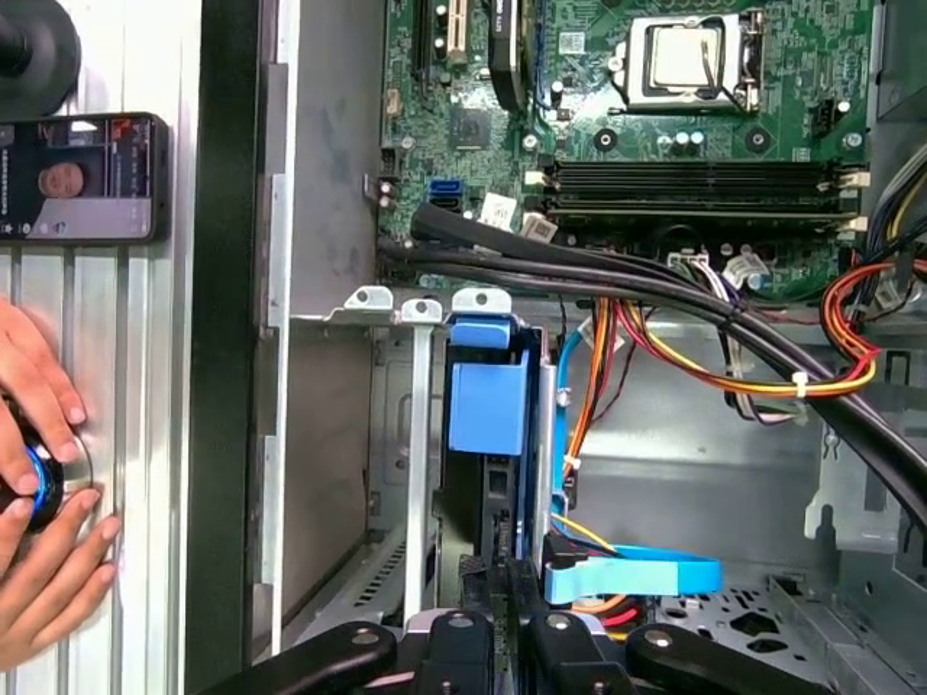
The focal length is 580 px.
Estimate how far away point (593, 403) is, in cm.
24.9
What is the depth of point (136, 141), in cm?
34.1
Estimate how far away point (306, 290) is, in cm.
23.6
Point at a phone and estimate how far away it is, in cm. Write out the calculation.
Pixel: (81, 177)
Edge pixels: (84, 116), (84, 243)
Size in pixels = 243 − 116 = 127 px
True size ≈ 7.8 cm
Distance = focal length × true size / size in pixels = 580 × 7.8 / 127 = 35.6 cm
